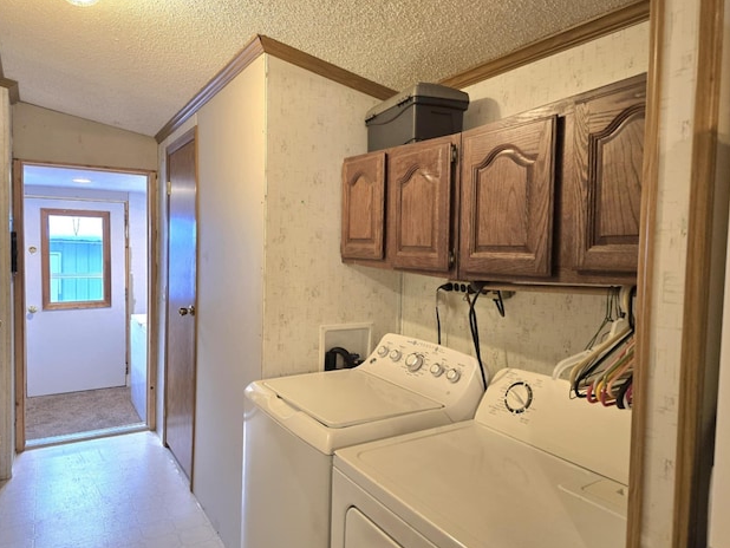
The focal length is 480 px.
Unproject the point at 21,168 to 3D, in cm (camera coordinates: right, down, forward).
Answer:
(-212, -66, 297)

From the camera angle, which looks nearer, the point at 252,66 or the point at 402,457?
the point at 402,457

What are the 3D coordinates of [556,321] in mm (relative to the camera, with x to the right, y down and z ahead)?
(640, 159, 1600)

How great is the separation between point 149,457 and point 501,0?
3192 millimetres

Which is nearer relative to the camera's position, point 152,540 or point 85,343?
point 152,540

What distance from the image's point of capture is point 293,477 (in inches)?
57.0

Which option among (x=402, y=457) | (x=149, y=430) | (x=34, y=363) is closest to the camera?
(x=402, y=457)

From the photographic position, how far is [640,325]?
2.27ft

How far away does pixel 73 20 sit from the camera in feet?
6.22

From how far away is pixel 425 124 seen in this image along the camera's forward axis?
174cm

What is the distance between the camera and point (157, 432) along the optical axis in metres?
3.50

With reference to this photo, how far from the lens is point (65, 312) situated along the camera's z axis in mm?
4725

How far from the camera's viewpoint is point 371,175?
189cm

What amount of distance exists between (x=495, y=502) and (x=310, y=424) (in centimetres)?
58

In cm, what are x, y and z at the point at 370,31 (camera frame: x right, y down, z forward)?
(2, -86, 171)

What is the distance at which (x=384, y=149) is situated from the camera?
75.4 inches

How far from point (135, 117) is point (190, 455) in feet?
6.91

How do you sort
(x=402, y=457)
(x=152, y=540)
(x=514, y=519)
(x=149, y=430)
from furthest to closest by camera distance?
(x=149, y=430) > (x=152, y=540) > (x=402, y=457) > (x=514, y=519)

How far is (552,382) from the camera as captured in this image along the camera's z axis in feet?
4.70

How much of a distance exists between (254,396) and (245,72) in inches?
52.2

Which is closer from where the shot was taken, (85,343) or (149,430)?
(149,430)

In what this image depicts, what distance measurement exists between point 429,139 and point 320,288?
77 cm

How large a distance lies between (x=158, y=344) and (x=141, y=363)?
0.55 metres
